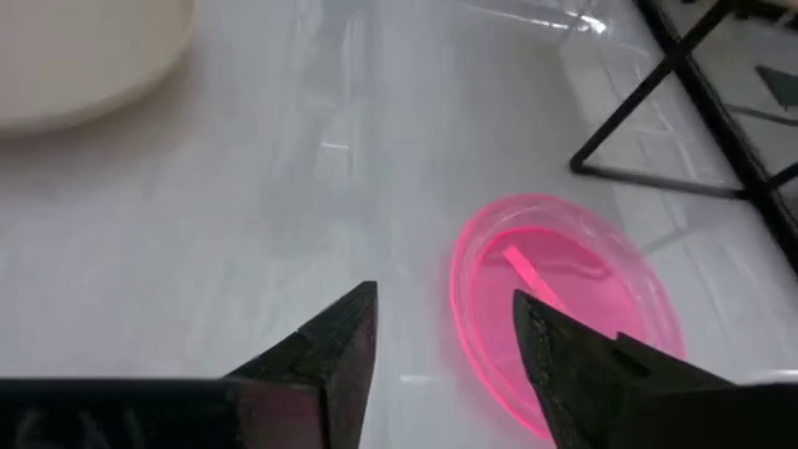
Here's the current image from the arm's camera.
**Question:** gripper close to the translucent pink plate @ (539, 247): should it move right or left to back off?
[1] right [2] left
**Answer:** [2] left

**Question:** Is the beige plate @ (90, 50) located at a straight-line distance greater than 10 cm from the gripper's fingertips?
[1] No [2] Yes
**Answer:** [2] Yes

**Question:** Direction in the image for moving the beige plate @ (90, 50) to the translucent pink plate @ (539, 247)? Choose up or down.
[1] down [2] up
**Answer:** [1] down

